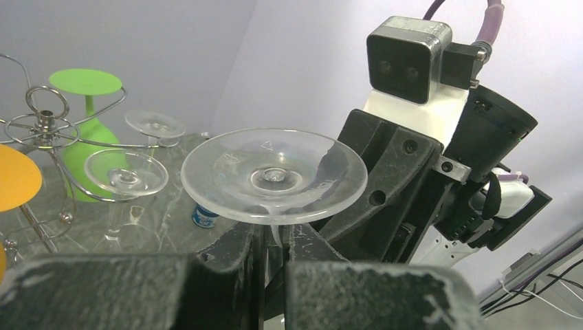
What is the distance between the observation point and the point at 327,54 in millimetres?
823

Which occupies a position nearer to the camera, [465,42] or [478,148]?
[478,148]

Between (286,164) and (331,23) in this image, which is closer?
(286,164)

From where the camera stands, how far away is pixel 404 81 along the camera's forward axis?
17.2 cm

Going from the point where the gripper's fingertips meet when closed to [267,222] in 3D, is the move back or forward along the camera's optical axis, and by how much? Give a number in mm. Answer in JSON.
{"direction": "back", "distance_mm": 54}

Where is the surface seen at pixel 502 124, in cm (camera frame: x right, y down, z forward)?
(14.7, -3.0, 20.3)

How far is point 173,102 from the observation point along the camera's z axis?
858 mm

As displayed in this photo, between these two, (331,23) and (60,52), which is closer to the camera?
(60,52)

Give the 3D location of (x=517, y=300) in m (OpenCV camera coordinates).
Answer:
(0.574, 0.339, 0.743)

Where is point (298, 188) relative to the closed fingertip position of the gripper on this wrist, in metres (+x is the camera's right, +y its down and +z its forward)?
(0.009, -0.009, -0.037)

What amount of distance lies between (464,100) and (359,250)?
10.7 cm

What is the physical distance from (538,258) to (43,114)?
0.974 m

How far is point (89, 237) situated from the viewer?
0.563m

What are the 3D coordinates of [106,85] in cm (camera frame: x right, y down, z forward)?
(-23.3, -10.2, 37.1)

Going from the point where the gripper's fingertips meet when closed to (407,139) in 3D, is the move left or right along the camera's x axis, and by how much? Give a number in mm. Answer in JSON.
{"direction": "right", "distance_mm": 68}

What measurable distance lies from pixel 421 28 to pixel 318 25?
726 millimetres

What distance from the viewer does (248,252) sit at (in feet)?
0.263

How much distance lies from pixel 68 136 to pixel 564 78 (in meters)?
0.874

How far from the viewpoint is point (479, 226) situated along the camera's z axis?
264 mm

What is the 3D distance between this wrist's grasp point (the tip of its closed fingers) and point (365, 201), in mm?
44

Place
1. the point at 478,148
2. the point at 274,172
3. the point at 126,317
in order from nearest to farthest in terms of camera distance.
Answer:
1. the point at 126,317
2. the point at 274,172
3. the point at 478,148

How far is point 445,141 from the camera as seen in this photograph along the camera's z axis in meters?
0.170

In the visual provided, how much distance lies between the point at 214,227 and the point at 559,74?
831 millimetres

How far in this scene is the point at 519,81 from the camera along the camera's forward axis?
64.7 cm

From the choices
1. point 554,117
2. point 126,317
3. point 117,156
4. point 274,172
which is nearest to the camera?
point 126,317

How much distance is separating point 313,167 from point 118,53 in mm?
681

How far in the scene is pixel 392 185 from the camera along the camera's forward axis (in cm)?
15.0
